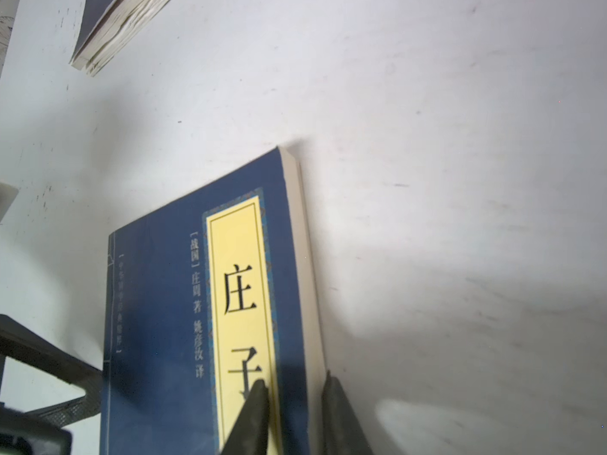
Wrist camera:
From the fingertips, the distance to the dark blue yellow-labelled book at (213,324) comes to 1.4 in.
